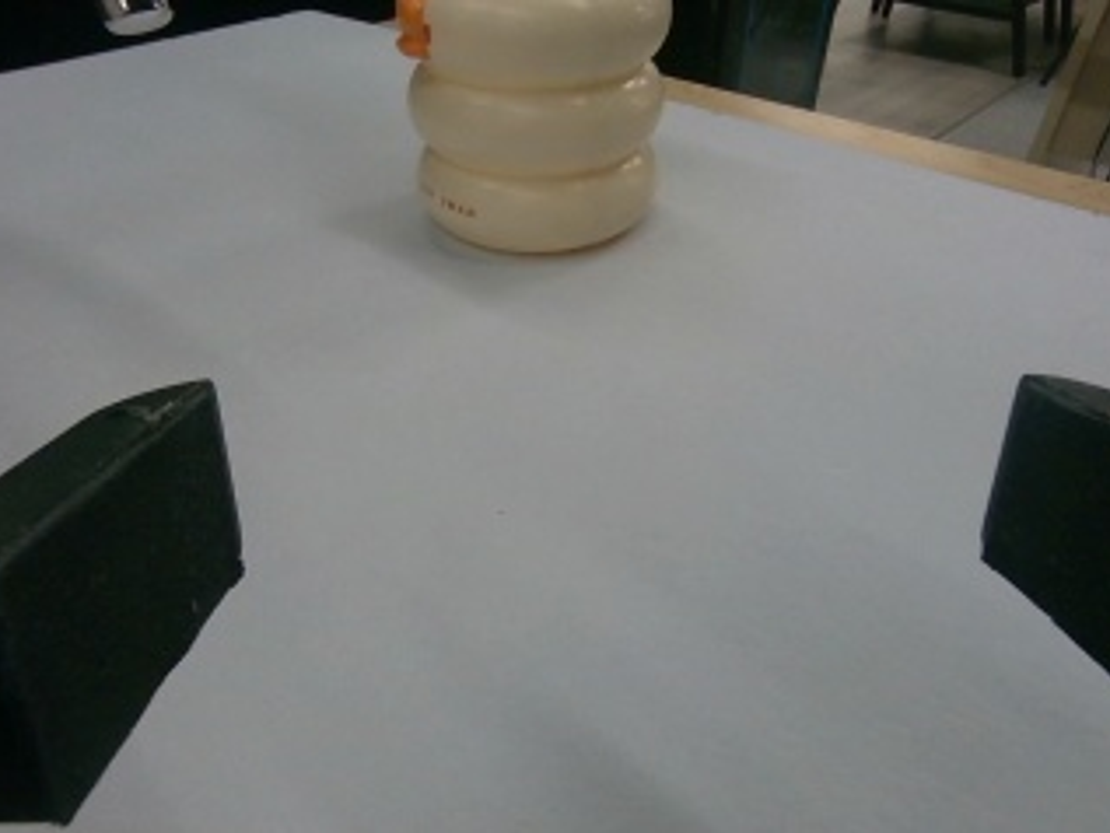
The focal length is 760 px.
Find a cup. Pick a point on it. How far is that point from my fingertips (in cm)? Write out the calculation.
Where the fingertips would meet: at (615, 464), depth: about 11.2 cm
Cup: at (540, 120), depth: about 27.1 cm
Forward = object depth - fingertip depth = 27.1 - 11.2 = 15.9 cm
Right of the fingertips: about -1.4 cm
Down from the fingertips: about -11.3 cm
Straight-line distance = sqrt(forward^2 + right^2 + down^2) = sqrt(15.9^2 + (-1.4)^2 + (-11.3)^2) = 19.6 cm
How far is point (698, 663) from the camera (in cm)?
16.8
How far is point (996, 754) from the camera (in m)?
0.151
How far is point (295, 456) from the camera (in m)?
0.220
